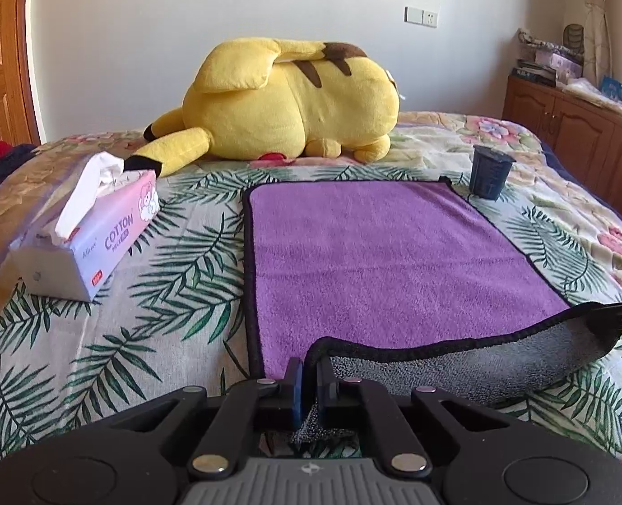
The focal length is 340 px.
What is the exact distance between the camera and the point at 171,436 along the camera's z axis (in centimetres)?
6.4

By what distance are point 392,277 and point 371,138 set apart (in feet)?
1.236

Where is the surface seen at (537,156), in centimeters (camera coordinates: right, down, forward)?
(59.7, -27.2, 72.2)

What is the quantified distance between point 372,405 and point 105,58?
169.4 cm

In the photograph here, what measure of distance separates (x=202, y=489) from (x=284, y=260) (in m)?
0.226

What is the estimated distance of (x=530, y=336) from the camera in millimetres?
181

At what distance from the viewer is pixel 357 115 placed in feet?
1.733

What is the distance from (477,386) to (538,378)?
0.161 feet

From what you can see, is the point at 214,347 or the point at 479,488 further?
the point at 214,347

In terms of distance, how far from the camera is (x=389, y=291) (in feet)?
0.805

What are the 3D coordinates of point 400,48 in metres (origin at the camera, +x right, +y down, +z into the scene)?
(0.412, -0.971, 1.329)

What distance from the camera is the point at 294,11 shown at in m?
1.183

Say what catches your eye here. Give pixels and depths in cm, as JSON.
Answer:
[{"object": "grey underside", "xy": [467, 367], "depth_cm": 16.4}, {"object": "pink tissue pack", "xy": [88, 236], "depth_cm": 21.6}, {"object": "big yellow plush toy", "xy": [291, 106], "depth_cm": 50.4}, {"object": "purple towel", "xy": [381, 263], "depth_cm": 27.4}, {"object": "dark blue cup", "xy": [492, 171], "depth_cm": 40.1}]

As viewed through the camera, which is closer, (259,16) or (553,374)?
(553,374)

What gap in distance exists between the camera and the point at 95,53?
109.6 centimetres

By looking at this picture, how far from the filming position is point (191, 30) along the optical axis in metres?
1.156

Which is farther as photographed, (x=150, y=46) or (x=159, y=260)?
(x=150, y=46)

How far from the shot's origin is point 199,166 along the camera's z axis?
47.0cm
